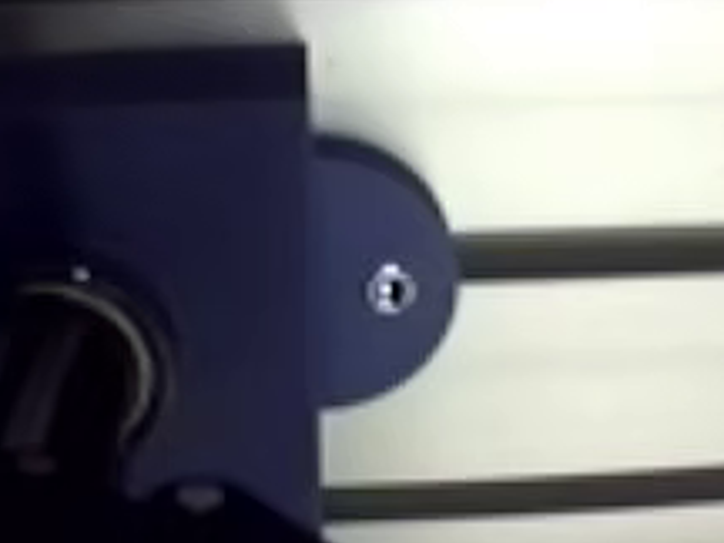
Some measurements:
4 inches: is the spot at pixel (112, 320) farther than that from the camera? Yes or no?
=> yes
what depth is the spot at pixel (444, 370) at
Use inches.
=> 8.6 inches
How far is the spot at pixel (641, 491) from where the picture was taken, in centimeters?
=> 23.8 centimeters
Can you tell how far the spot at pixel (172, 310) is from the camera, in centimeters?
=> 18.2 centimeters
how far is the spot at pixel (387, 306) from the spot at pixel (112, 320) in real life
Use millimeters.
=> 47 millimeters
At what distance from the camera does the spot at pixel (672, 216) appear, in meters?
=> 0.207 meters
